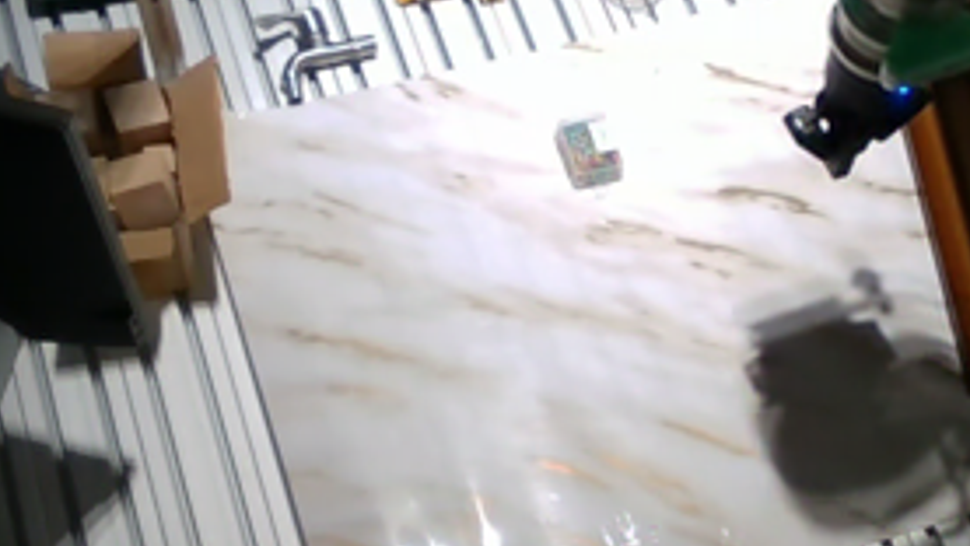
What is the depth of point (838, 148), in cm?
128.8
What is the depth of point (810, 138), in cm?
125.3
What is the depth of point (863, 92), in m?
1.196
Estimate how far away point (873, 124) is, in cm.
127.2
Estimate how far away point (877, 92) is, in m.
1.191
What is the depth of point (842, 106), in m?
1.233
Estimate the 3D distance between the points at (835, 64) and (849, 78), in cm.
1.9
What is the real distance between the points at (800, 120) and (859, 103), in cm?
5.7
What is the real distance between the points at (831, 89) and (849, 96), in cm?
2.0
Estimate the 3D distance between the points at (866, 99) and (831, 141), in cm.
9.3
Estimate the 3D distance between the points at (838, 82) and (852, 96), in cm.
1.5
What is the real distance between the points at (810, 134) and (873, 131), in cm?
6.0
